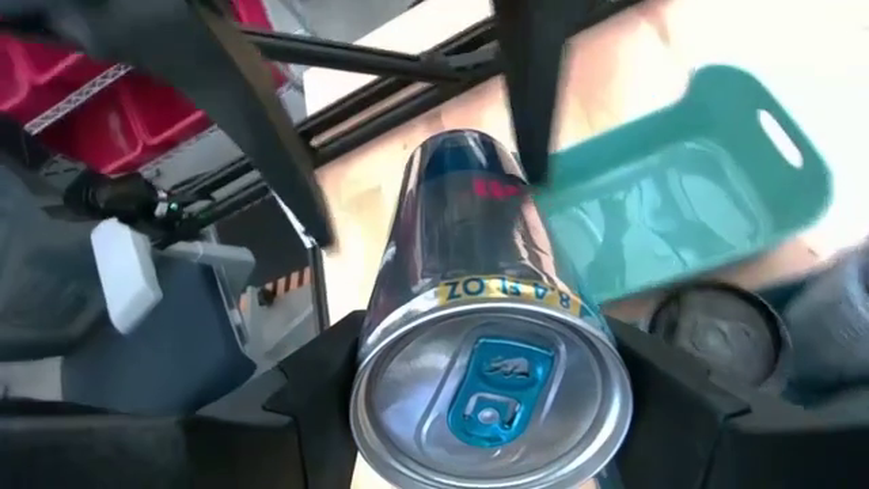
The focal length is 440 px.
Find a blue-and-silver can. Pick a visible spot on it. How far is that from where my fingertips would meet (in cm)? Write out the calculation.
Where the fingertips would meet: pixel (477, 322), depth ~ 10.9 cm
Blue-and-silver can: pixel (490, 405), depth ~ 8.3 cm
Forward = object depth - fingertip depth = 8.3 - 10.9 = -2.6 cm
Right of the fingertips ~ 0.0 cm
Down from the fingertips ~ 1.1 cm
Distance = sqrt(forward**2 + right**2 + down**2) = sqrt((-2.6)**2 + 0.0**2 + 1.1**2) = 2.8 cm
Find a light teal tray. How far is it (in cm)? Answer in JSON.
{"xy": [676, 194], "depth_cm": 37.2}
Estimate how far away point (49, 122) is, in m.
1.530
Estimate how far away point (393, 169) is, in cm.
52.5
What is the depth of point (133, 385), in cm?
105.9
